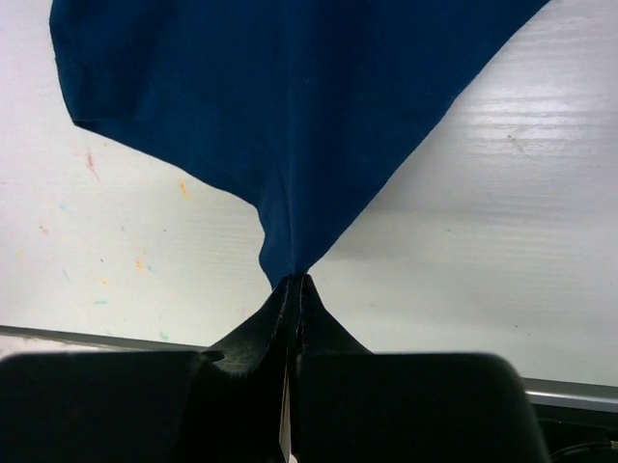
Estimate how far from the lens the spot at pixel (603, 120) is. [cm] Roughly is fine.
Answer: 14
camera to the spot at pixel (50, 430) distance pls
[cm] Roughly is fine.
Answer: 3
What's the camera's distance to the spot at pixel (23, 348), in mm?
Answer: 316
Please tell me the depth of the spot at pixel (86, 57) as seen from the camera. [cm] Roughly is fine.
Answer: 16
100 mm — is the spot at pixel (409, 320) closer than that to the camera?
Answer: No.
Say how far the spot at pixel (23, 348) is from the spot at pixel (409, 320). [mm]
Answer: 318
